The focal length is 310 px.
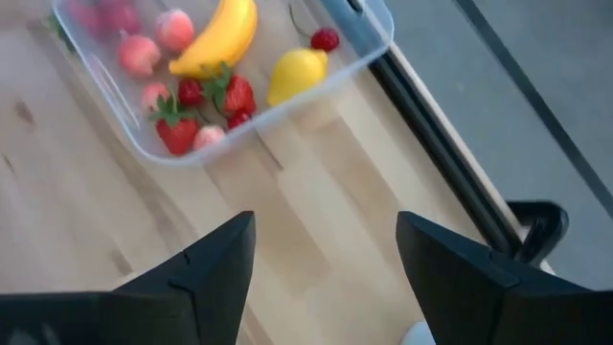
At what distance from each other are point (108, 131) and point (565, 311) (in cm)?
29.6

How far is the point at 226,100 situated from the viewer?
245mm

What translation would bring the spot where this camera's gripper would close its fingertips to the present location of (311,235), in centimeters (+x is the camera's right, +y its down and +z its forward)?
(-0.6, 3.6, 16.4)

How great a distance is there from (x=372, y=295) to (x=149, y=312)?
0.261 meters

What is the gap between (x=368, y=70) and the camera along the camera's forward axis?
1.007 feet

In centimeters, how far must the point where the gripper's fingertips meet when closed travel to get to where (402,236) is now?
2.2

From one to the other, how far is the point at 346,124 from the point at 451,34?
1252mm

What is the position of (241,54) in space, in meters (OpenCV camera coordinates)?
(-0.056, -0.102, 0.268)

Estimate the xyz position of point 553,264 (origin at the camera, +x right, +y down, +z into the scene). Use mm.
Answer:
(965, 362, 1208)

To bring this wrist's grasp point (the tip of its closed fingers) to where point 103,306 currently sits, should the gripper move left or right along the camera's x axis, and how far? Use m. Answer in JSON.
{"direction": "left", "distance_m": 0.033}

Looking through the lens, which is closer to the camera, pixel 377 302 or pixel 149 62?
pixel 149 62

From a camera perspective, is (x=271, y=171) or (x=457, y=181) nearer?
(x=271, y=171)

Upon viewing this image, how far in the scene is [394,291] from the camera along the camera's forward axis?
0.918 ft

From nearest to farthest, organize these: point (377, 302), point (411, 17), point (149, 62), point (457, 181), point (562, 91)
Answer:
point (149, 62) → point (377, 302) → point (457, 181) → point (411, 17) → point (562, 91)

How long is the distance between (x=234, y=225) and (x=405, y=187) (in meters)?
0.235

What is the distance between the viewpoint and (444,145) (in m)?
0.295

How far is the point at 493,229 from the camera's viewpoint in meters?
0.292

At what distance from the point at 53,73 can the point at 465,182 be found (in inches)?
14.65

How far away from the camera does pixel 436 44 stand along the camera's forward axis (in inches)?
49.58

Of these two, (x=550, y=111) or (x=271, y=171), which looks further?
(x=550, y=111)

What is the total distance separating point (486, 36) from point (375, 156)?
136.3 centimetres

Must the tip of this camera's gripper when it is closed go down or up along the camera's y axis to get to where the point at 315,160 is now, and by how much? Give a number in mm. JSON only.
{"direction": "up", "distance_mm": 29}

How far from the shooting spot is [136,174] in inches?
10.00

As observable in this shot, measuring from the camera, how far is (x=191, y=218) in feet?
0.844

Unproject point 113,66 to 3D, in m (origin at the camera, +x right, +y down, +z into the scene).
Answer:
(-0.163, -0.089, 0.261)

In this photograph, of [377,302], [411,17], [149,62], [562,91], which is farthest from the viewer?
[562,91]

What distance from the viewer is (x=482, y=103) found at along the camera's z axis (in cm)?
125.9
